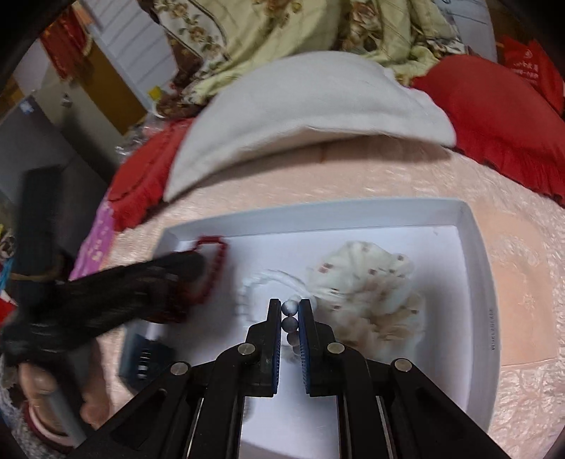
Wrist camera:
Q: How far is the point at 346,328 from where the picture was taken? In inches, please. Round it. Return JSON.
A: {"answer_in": 5}
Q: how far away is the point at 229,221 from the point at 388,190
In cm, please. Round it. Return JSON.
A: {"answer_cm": 17}
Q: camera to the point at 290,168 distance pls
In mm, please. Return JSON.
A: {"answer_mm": 267}
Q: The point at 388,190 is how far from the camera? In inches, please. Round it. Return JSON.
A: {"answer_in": 8}
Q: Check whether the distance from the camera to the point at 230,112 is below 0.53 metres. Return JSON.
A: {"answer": true}
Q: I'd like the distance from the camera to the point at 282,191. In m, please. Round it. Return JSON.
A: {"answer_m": 0.25}
